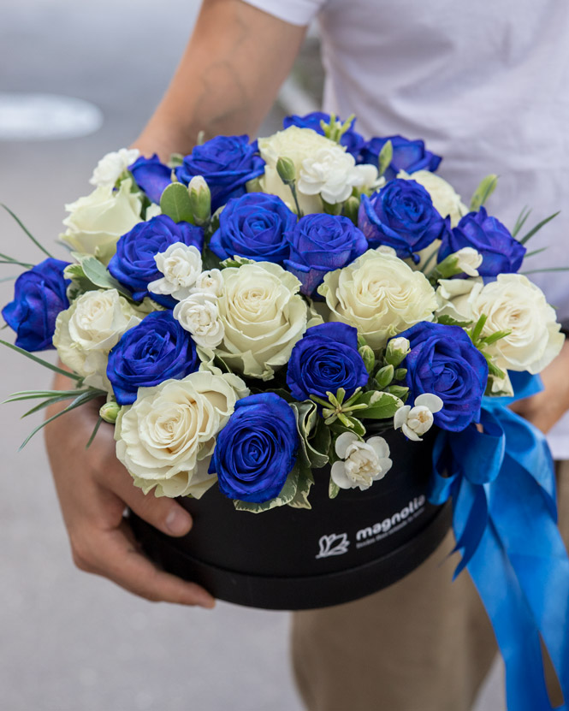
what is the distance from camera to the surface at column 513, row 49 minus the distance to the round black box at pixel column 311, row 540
11.8 centimeters
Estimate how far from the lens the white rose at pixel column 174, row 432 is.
68.8 centimeters
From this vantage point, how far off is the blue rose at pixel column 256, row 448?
68.6 centimeters
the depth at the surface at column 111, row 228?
78.3 centimeters
